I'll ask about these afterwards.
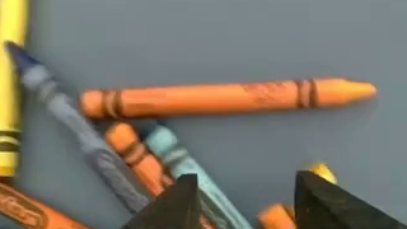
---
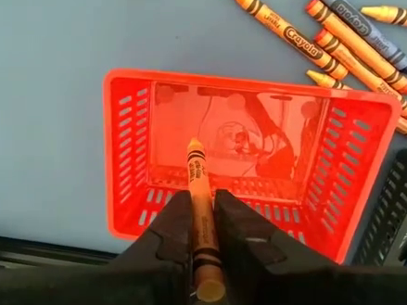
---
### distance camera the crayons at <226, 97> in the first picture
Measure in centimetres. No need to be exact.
about 13 centimetres

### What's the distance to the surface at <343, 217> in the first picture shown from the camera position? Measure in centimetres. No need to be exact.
about 8 centimetres

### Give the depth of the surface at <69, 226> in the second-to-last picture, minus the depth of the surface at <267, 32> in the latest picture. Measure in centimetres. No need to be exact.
-7 centimetres

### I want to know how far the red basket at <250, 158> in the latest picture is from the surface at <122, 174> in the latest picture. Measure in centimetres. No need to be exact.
about 10 centimetres

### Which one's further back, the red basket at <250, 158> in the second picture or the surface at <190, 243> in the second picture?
the red basket at <250, 158> in the second picture

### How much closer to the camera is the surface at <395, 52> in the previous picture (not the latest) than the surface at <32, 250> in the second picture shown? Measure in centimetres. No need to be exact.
14 centimetres

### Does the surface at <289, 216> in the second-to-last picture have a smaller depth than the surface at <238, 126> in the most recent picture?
yes

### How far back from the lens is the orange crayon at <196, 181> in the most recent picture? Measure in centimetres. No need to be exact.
about 11 centimetres

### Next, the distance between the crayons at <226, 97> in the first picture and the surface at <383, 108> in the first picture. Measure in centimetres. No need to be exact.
about 5 centimetres

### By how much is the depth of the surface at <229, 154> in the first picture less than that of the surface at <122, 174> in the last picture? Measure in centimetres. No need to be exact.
6 centimetres

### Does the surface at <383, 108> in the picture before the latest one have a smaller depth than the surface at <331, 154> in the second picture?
yes

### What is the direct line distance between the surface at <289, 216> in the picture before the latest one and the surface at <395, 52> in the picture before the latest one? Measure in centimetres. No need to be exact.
about 7 centimetres

